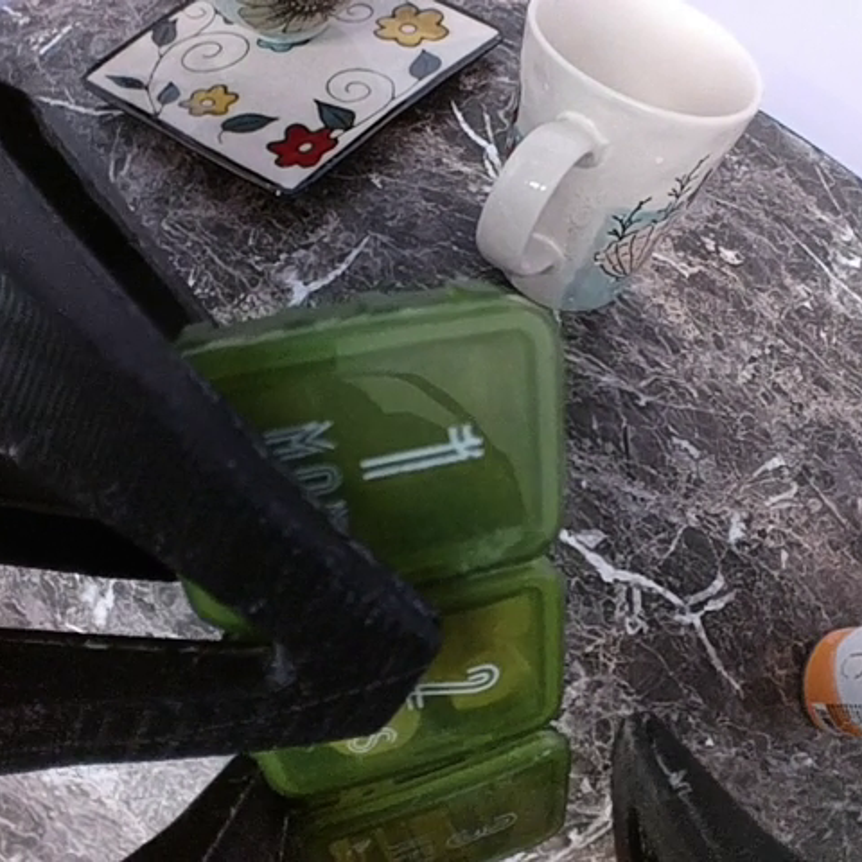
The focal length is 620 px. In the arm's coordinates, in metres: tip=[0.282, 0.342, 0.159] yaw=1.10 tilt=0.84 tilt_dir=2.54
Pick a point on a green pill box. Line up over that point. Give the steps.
Green pill box: at (491, 686)
Going straight down, the gripper lands at: (463, 744)
Error right in the picture ≈ -0.001 m
Error up in the picture ≈ 0.011 m
Picture right, in the arm's axes = (cos(yaw), sin(yaw)) = (cos(1.10), sin(1.10)) = (0.454, 0.891)
Picture up, in the arm's axes = (-sin(yaw), cos(yaw)) = (-0.891, 0.454)
Move = error right × picture right + error up × picture up = -0.001 × (0.454, 0.891) + 0.011 × (-0.891, 0.454) = (-0.010, 0.004) m
New position = tip + move = (0.282, 0.342) + (-0.010, 0.004) = (0.272, 0.346) m
Length of the move = √((-0.010)² + 0.004²) = 0.011 m
Lined up before the move (within 0.02 m)? 0.011 < 0.02, so yes
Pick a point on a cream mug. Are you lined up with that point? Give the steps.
Cream mug: at (618, 180)
Going straight down, the gripper lands at: (463, 744)
Error right in the picture ≈ 0.062 m
Error up in the picture ≈ 0.171 m
Picture right, in the arm's axes = (cos(yaw), sin(yaw)) = (cos(1.10), sin(1.10)) = (0.454, 0.891)
Picture up, in the arm's axes = (-sin(yaw), cos(yaw)) = (-0.891, 0.454)
Move = error right × picture right + error up × picture up = 0.062 × (0.454, 0.891) + 0.171 × (-0.891, 0.454) = (-0.124, 0.133) m
New position = tip + move = (0.282, 0.342) + (-0.124, 0.133) = (0.158, 0.475) m
Length of the move = √((-0.124)² + 0.133²) = 0.182 m
Lined up (within 0.02 m)? 0.182 ≥ 0.02, so no
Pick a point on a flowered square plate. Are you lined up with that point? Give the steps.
Flowered square plate: at (268, 108)
Going straight down, the gripper lands at: (463, 744)
Error right in the picture ≈ -0.096 m
Error up in the picture ≈ 0.311 m
Picture right, in the arm's axes = (cos(yaw), sin(yaw)) = (cos(1.10), sin(1.10)) = (0.454, 0.891)
Picture up, in the arm's axes = (-sin(yaw), cos(yaw)) = (-0.891, 0.454)
Move = error right × picture right + error up × picture up = -0.096 × (0.454, 0.891) + 0.311 × (-0.891, 0.454) = (-0.321, 0.056) m
New position = tip + move = (0.282, 0.342) + (-0.321, 0.056) = (-0.039, 0.398) m
Length of the move = √((-0.321)² + 0.056²) = 0.326 m
Lined up (within 0.02 m)? 0.326 ≥ 0.02, so no
